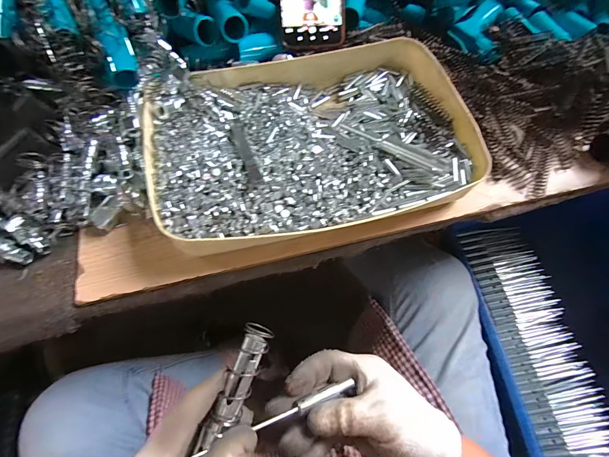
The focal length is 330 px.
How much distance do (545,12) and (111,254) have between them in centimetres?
66.1

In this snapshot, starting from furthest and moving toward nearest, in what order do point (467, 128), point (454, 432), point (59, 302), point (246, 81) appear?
point (246, 81) > point (467, 128) > point (59, 302) > point (454, 432)

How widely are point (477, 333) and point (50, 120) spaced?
0.560 metres

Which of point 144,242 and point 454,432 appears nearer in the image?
point 454,432

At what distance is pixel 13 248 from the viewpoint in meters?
0.319

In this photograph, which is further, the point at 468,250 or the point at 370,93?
the point at 468,250

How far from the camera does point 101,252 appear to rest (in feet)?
1.078

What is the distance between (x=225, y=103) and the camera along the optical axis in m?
0.388

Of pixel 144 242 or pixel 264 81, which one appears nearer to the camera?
pixel 144 242

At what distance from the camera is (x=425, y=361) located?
41.6 cm

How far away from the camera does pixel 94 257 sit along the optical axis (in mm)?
326

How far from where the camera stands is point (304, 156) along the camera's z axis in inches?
13.45

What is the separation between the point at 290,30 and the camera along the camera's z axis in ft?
1.301

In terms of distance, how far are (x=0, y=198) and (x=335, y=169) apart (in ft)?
1.090

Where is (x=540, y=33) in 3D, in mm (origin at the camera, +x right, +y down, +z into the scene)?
(325, -269, 456)

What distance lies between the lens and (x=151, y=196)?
0.986ft

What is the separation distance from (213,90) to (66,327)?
11.38 inches

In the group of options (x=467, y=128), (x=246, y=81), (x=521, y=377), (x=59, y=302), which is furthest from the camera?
(x=521, y=377)

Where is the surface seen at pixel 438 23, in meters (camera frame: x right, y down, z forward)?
(0.194, -0.296, 0.478)

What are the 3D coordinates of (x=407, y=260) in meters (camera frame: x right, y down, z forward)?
(0.156, 0.048, 0.498)

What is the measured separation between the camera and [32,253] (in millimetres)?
321

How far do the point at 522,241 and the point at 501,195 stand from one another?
269 millimetres

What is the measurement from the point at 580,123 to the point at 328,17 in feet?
1.077
